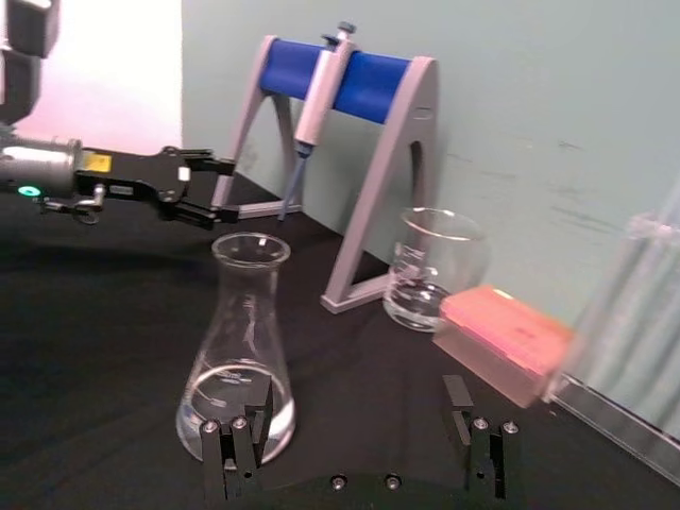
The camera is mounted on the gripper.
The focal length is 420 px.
- I'd like to know the distance between pixel (x=558, y=22) and pixel (x=418, y=232). Use inches. Use a full sentence.
- The distance of pixel (x=558, y=22) from pixel (x=418, y=232) is about 9.1 in.
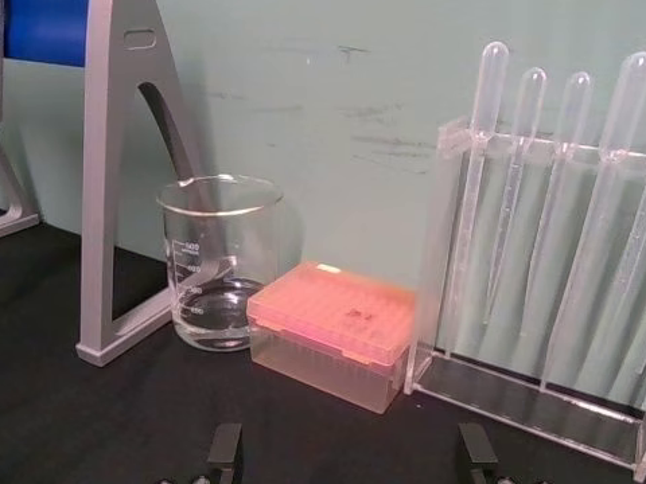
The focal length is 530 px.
- I'd like to know the distance between pixel (x=470, y=153) and pixel (x=206, y=278). Use inches. Use a full sentence.
- The distance of pixel (x=470, y=153) from pixel (x=206, y=278) is about 7.8 in.
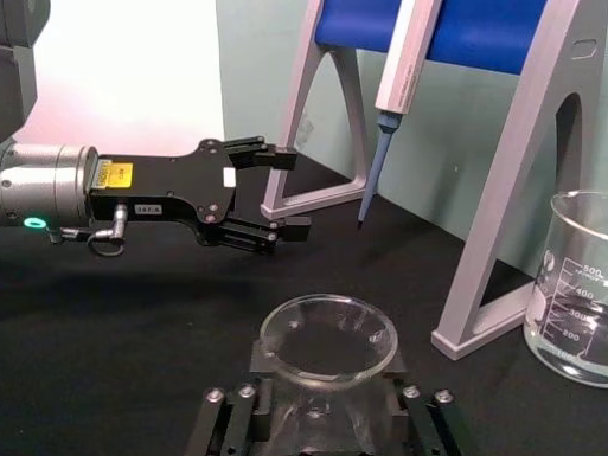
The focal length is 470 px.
- I'd like to know the distance between pixel (x=491, y=30) and pixel (x=126, y=191). Use inches. Use a full sentence.
- The distance of pixel (x=491, y=30) from pixel (x=126, y=191) is about 10.8 in.
